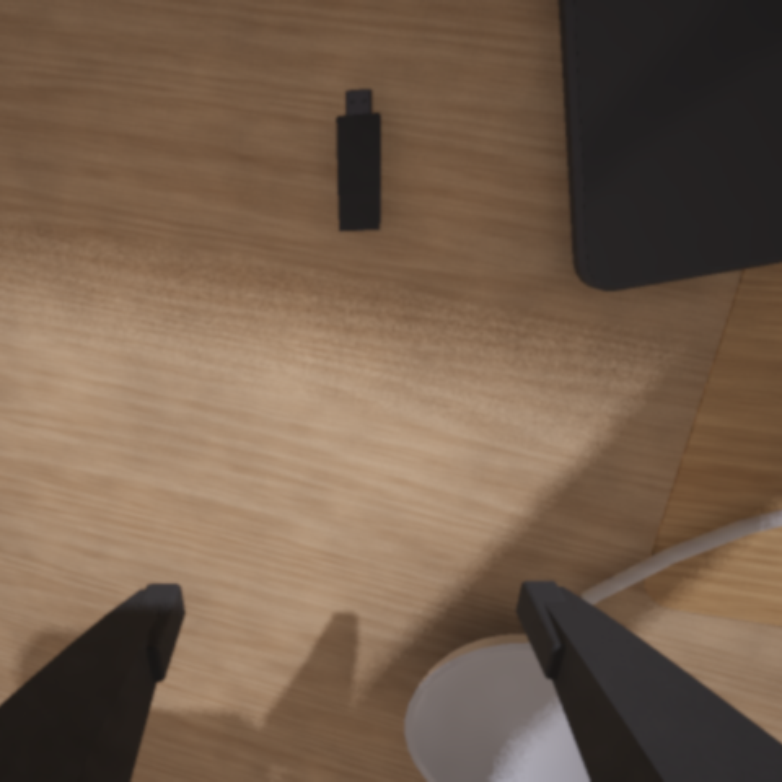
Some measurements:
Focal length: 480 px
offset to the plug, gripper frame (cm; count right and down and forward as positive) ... 0, -9, 8
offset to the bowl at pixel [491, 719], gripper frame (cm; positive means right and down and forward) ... 7, 13, 5
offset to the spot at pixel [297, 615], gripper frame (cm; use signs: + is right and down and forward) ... -2, 9, 7
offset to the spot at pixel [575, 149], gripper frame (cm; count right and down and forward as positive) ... 7, -10, 7
